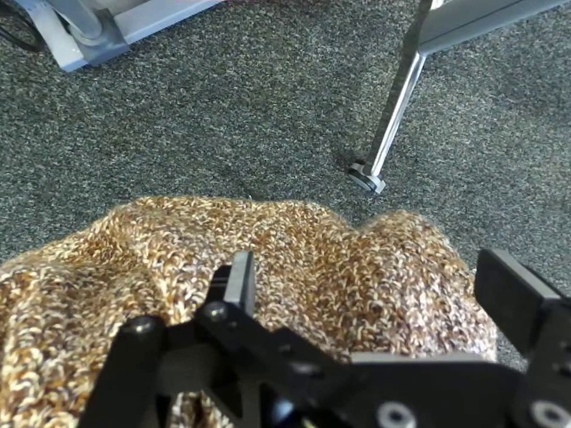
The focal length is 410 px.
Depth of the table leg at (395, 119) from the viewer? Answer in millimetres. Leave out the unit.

802

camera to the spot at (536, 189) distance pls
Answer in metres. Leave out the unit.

1.062

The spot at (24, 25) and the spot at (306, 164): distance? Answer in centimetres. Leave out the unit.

59.6

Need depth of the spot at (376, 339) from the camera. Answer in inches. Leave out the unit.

7.0

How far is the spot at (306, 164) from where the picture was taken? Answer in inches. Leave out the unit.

36.2

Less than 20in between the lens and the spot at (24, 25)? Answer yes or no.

No.

